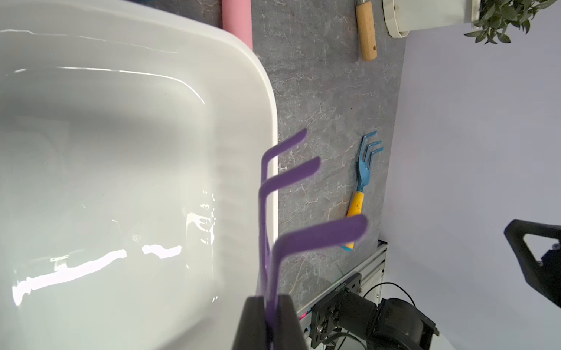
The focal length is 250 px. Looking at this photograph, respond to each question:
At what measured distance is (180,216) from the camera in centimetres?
19.1

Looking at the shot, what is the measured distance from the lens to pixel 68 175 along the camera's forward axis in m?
0.133

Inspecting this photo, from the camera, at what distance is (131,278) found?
16.8cm

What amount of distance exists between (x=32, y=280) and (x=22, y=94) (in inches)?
3.65

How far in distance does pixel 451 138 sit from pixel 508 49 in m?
0.197

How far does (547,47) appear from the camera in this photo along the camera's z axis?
0.541 m

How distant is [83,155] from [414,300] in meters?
0.835

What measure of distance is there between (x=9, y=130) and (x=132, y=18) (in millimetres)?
81

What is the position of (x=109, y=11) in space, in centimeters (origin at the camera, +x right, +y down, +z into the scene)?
(-7.0, -6.3, 9.6)

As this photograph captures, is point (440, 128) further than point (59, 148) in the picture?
Yes

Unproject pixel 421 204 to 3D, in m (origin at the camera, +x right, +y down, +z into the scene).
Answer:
(0.363, 0.071, 0.685)

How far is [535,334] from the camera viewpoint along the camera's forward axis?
599 mm

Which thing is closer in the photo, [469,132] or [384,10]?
[384,10]

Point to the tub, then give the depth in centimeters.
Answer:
[76, 160], 13.4 centimeters

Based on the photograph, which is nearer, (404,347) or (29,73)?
(29,73)

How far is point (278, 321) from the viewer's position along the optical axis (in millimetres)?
72

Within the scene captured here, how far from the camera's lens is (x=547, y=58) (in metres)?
0.542

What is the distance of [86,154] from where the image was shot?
138mm
